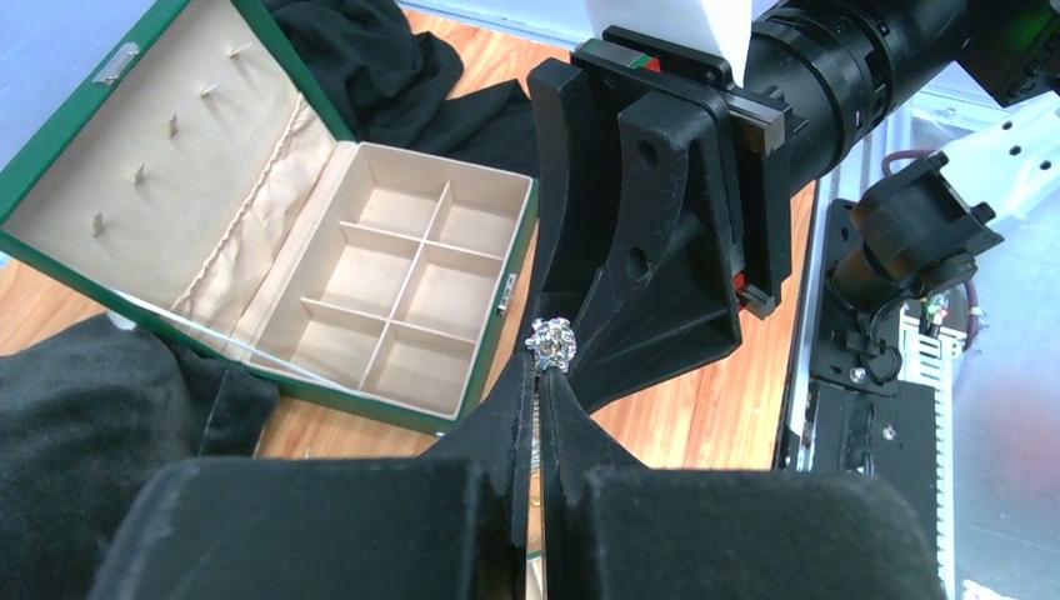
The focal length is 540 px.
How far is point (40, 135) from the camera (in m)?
0.283
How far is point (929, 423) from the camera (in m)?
0.444
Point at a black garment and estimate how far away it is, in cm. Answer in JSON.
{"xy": [388, 71], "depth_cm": 54.5}
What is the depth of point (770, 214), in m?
0.154
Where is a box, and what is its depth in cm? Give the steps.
Position in the image: (306, 250)
Opposite edges: (205, 351), (333, 109)
Size in the image = √((333 − 205)² + (351 − 109)²) = 274 px
True size ≈ 22.9 cm
Depth = focal length × true size / size in the image = 540 × 22.9 / 274 = 45.1 cm
